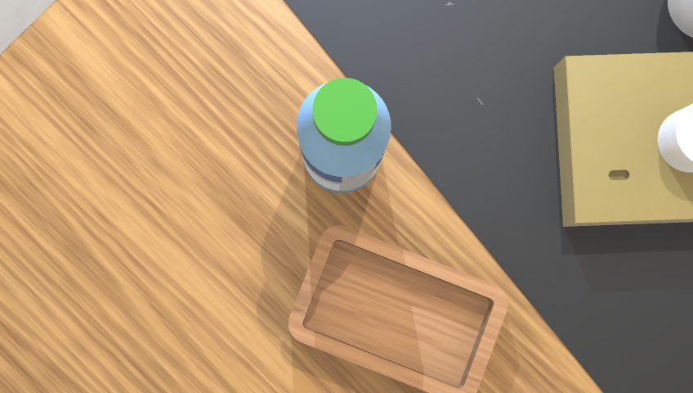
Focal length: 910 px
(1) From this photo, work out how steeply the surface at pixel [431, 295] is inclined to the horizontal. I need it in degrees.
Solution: 0 deg.
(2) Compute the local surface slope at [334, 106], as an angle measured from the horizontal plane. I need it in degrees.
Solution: 0 deg.
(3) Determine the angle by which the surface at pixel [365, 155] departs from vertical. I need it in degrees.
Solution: 21 deg.
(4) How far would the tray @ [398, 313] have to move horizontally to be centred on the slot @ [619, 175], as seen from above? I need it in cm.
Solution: 15 centimetres.
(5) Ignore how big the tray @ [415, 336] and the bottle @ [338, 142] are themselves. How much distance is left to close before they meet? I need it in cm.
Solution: 2 centimetres.
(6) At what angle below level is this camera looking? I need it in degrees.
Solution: 85 deg.
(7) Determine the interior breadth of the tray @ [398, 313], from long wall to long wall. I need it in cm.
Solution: 6 centimetres.
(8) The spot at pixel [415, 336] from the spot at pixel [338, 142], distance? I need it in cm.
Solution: 17 centimetres.
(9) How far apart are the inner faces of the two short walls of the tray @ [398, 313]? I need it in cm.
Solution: 10 centimetres.
